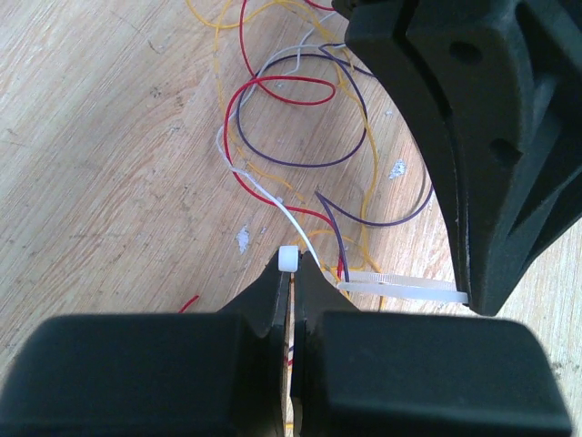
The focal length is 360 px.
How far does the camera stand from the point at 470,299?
5.57 inches

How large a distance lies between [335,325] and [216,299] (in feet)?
0.625

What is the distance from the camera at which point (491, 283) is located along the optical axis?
0.132 metres

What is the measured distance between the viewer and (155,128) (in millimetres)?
251

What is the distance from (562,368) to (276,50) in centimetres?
28.7

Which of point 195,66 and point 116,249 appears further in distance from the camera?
point 195,66

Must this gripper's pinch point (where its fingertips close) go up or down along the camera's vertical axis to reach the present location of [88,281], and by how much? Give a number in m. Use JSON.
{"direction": "down", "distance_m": 0.020}

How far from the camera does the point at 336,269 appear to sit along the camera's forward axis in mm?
223

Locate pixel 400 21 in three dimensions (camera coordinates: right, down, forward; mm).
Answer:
(27, -49, 88)

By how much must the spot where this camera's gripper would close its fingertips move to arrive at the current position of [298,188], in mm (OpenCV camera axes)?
(11, -39, 90)

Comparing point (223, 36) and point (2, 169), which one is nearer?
point (2, 169)

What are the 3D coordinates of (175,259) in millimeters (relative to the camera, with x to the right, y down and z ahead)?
(-72, 25, 221)

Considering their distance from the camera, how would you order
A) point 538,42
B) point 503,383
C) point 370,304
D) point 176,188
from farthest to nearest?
point 176,188 → point 370,304 → point 538,42 → point 503,383

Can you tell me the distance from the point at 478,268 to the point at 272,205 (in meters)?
0.136

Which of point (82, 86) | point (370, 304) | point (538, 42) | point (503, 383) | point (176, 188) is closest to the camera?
point (503, 383)

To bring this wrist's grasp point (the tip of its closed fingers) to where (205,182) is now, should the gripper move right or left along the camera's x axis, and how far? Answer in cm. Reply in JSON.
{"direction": "left", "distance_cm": 5.2}

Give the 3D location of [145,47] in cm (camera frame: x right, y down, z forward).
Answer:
(-11.3, -13.3, 27.4)

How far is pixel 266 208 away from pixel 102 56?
0.582 feet

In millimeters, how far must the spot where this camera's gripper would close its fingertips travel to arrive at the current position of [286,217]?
85

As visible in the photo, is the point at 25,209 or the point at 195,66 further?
the point at 195,66

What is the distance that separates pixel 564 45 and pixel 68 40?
1.055ft

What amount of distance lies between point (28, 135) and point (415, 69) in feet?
0.869

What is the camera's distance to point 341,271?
0.221m

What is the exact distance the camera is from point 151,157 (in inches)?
9.60

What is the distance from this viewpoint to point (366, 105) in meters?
0.264

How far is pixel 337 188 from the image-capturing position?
24.1 cm

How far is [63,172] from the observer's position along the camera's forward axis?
0.781 ft
